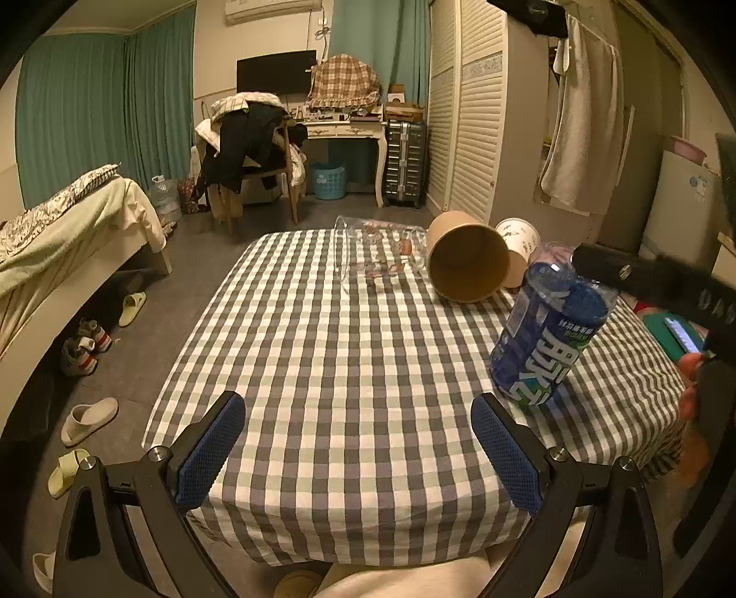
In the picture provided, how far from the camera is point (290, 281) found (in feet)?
1.026

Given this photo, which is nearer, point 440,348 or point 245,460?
point 245,460

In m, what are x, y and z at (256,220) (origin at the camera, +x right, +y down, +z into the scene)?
(-0.747, -0.697, 1.923)

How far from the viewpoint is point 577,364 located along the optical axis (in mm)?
209

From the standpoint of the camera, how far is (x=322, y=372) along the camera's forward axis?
0.212m

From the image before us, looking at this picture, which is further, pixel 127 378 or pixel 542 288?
pixel 127 378

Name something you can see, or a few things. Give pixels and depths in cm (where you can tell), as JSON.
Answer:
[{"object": "bed", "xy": [60, 229]}, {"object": "brown paper cup", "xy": [465, 262], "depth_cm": 31.4}, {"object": "clear glass cup", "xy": [368, 253]}, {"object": "white patterned cup", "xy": [520, 243], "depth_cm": 28.8}]

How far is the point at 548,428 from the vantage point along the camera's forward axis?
0.163 meters

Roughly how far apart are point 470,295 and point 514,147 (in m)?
1.025

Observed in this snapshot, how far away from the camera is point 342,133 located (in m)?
1.809

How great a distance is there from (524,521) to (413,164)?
89.80 inches

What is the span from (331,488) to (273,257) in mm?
299

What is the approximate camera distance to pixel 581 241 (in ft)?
3.622

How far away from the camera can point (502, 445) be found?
8.1 cm

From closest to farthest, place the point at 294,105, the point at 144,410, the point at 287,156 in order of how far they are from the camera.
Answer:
1. the point at 144,410
2. the point at 287,156
3. the point at 294,105

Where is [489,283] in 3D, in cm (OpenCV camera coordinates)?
(14.3, -3.4, 28.0)

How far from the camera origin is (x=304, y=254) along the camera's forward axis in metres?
0.369

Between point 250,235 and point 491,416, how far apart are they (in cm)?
185.6
